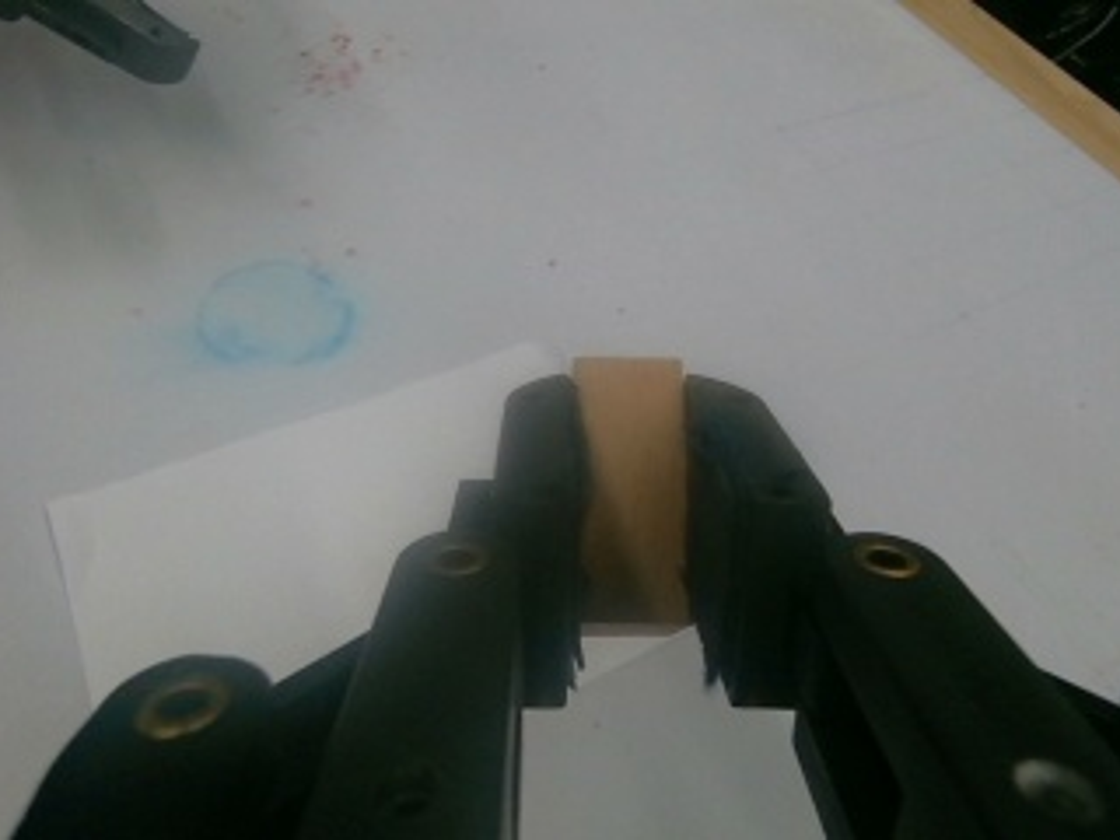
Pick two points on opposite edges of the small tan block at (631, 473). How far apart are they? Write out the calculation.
Actual size: about 3.7 cm
Endpoints: (627, 360), (639, 636)
Apparent size = sqrt((639 - 627)^2 + (636 - 360)^2) = 276 px
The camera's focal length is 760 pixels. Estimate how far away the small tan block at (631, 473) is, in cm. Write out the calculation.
Distance = focal length * actual size / apparent size = 760 * 3.7 / 276 = 10.2 cm
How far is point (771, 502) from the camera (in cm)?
7.7
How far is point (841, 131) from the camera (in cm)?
35.3
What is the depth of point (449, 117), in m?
0.313
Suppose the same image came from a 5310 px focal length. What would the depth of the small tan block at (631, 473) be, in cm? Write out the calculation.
Distance = focal length * actual size / apparent size = 5310 * 3.7 / 276 = 71.2 cm
